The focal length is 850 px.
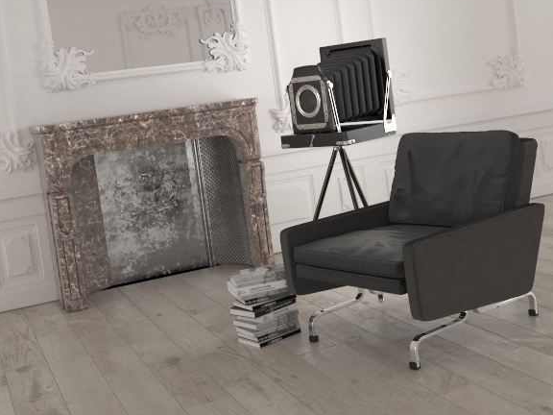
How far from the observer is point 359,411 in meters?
3.47

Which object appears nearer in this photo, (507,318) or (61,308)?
(507,318)

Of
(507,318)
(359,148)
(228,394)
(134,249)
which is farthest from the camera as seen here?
(359,148)

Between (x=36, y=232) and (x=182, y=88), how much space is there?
1.46 metres

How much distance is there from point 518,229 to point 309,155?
2864 millimetres

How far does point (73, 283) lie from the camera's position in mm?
5732

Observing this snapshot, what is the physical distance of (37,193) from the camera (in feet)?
19.6

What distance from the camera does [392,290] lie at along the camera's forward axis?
3.79 meters

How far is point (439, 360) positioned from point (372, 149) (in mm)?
3244

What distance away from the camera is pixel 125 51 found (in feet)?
20.2

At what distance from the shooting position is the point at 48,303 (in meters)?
6.11

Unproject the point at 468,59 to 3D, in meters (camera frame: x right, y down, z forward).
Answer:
(1.66, -1.28, 7.21)

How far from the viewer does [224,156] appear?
639cm

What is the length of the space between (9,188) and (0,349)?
129 cm

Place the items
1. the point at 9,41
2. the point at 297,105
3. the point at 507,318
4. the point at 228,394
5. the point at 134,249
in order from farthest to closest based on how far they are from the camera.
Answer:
1. the point at 134,249
2. the point at 9,41
3. the point at 297,105
4. the point at 507,318
5. the point at 228,394

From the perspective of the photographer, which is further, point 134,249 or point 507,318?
point 134,249

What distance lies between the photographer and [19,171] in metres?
5.97

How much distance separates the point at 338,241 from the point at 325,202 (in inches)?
103

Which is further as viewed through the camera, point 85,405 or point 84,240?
point 84,240

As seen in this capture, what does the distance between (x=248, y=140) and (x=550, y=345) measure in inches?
112

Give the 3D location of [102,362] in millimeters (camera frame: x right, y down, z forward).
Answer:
(-908, 805, 4588)

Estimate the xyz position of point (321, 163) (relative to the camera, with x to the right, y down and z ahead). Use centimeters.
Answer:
(36, -35, 677)

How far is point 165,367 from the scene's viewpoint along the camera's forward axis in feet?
14.3
